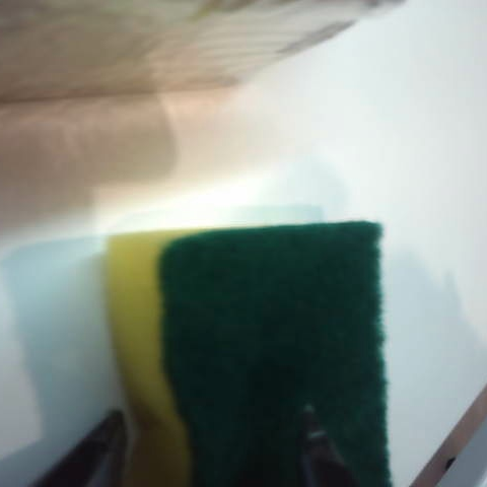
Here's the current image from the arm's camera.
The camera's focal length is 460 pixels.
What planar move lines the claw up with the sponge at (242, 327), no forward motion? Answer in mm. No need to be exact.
Go 7mm right and 20mm up.
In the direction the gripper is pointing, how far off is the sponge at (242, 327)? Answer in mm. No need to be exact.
8mm ahead.
